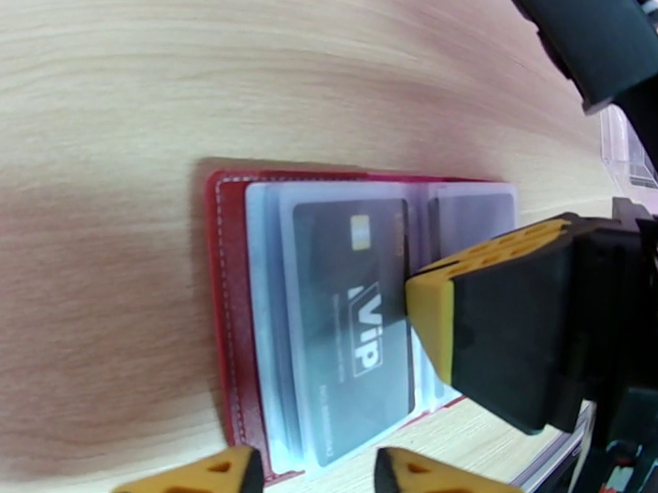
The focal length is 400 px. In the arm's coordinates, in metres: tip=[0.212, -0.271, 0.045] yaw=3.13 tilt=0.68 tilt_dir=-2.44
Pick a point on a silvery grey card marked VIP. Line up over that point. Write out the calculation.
Silvery grey card marked VIP: at (355, 328)
Where the gripper would land: (265, 418)
Offset right in the picture ≈ 0.032 m
Offset up in the picture ≈ 0.027 m
Picture right, in the arm's axes = (cos(yaw), sin(yaw)) = (cos(3.13), sin(3.13)) = (-1.000, 0.012)
Picture up, in the arm's axes = (-sin(yaw), cos(yaw)) = (-0.012, -1.000)
Move = offset right × picture right + offset up × picture up = 0.032 × (-1.000, 0.012) + 0.027 × (-0.012, -1.000) = (-0.032, -0.027) m
Goal = tip + move = (0.212, -0.271) + (-0.032, -0.027) = (0.180, -0.298) m
Length of the move = √((-0.032)² + (-0.027)²) = 0.042 m
Lined up already (within 0.02 m)? 0.042 ≥ 0.02, so no
